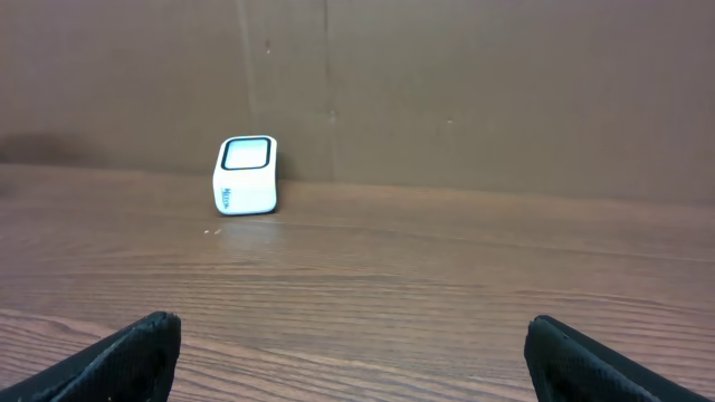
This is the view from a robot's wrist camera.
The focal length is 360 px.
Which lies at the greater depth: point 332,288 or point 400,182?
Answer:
Point 400,182.
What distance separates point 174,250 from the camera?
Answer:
Approximately 0.463 m.
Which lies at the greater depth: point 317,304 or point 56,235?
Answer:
Point 56,235.
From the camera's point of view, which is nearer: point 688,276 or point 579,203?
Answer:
Point 688,276.
